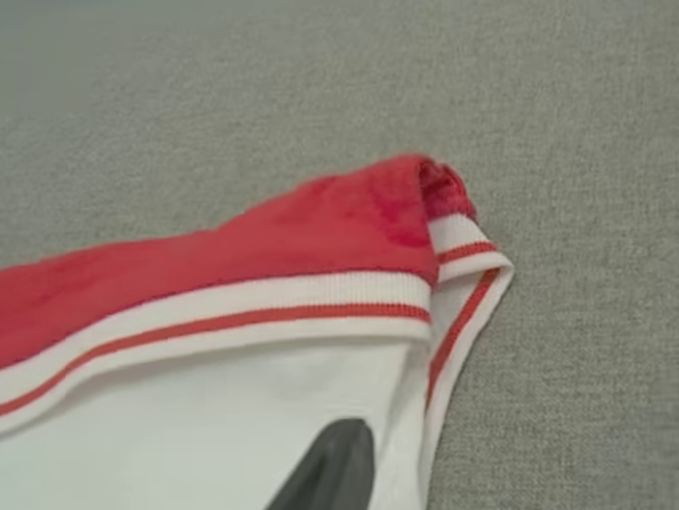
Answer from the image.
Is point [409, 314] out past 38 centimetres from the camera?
Nope.
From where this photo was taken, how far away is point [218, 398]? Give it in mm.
Approx. 179 millimetres.
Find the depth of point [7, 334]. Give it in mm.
Approx. 208 millimetres.
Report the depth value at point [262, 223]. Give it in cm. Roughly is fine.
Approx. 20 centimetres.
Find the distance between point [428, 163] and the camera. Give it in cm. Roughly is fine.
Approx. 20 centimetres.
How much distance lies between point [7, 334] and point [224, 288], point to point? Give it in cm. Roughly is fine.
Approx. 6 centimetres.
